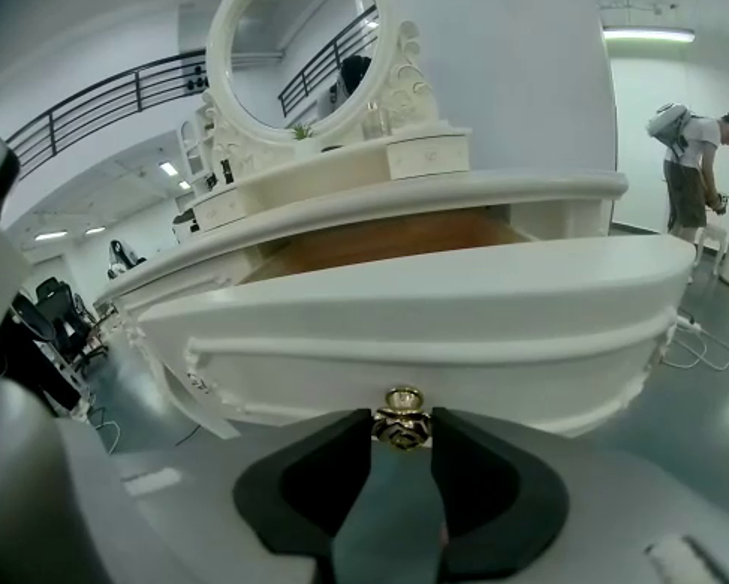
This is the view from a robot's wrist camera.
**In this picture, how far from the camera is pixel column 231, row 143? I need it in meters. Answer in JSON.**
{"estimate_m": 0.558}

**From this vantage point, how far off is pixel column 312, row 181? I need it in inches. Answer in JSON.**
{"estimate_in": 21.3}

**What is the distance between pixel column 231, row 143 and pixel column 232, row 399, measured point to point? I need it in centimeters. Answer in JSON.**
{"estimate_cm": 71.6}

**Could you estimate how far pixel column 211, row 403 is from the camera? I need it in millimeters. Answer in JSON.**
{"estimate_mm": 151}

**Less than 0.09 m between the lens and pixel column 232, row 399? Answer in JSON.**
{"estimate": false}

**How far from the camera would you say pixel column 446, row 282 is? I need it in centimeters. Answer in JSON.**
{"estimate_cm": 8.8}

